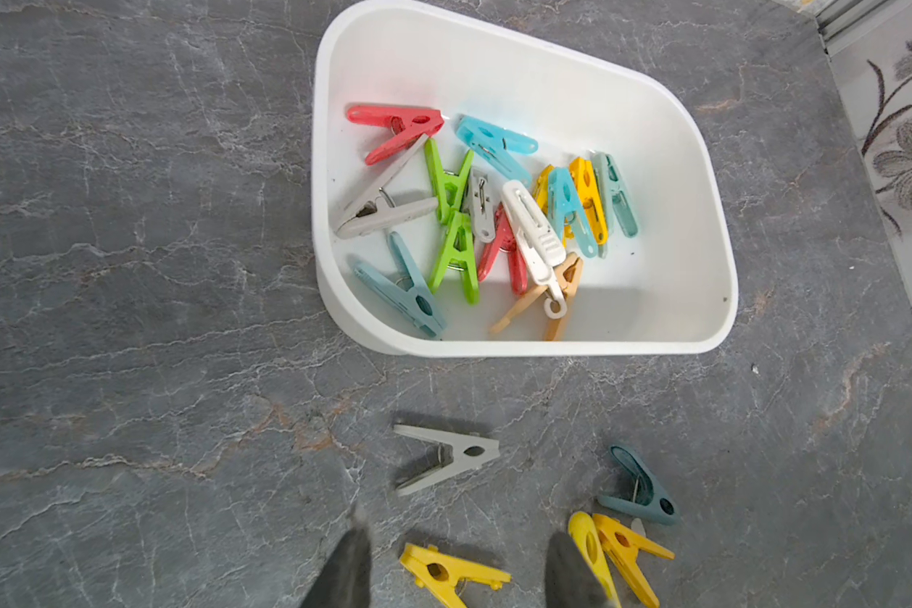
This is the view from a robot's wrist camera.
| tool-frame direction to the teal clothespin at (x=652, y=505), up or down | down |
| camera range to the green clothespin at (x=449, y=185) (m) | 0.284 |
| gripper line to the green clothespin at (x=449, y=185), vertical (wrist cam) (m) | up: 0.004 |
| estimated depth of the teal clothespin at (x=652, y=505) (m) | 0.276 |
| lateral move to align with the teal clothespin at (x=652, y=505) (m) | right: 0.114 |
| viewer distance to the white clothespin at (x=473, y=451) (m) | 0.248 |
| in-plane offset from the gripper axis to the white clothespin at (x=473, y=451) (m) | right: 0.011 / down: 0.099 |
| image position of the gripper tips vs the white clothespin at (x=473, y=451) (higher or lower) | lower |
